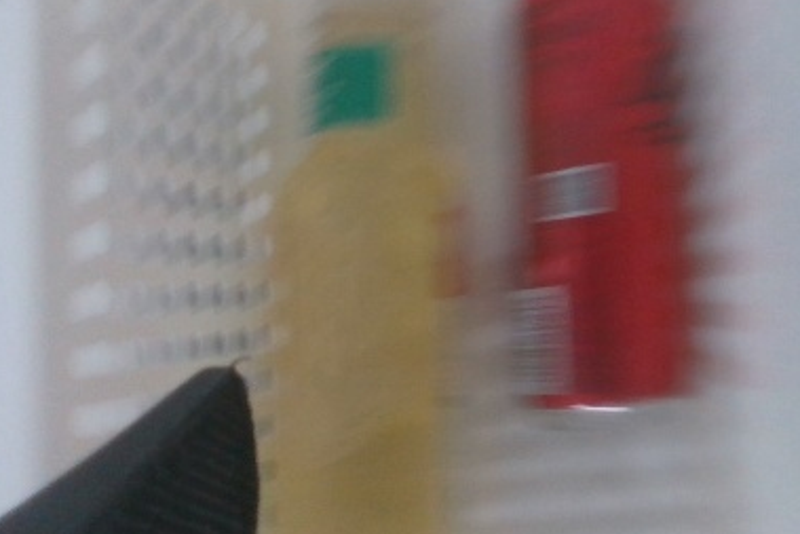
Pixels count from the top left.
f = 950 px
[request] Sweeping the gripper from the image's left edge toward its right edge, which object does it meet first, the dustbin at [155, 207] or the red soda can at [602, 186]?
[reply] the dustbin
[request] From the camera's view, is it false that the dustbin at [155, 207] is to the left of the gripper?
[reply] no
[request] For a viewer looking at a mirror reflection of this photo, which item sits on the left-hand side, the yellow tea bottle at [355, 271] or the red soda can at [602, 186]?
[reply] the red soda can
